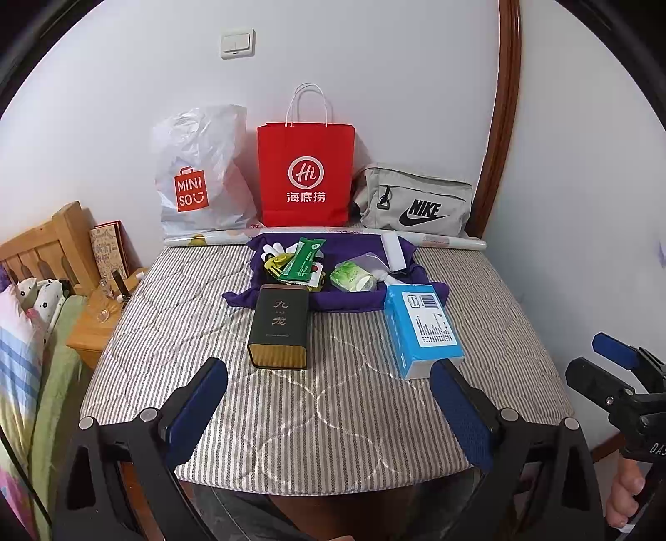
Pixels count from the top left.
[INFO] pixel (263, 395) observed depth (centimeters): 32.7
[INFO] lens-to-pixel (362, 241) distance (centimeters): 59.6
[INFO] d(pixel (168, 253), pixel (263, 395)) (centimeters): 46.3
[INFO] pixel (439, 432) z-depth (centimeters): 29.6
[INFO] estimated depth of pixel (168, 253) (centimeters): 56.0
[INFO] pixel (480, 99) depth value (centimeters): 53.7
